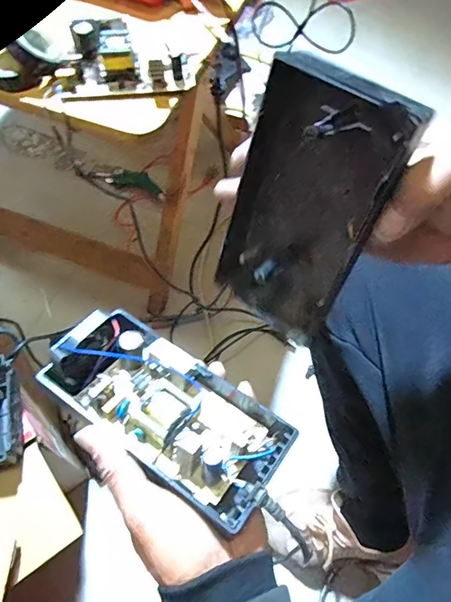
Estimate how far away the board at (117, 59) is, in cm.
41.7
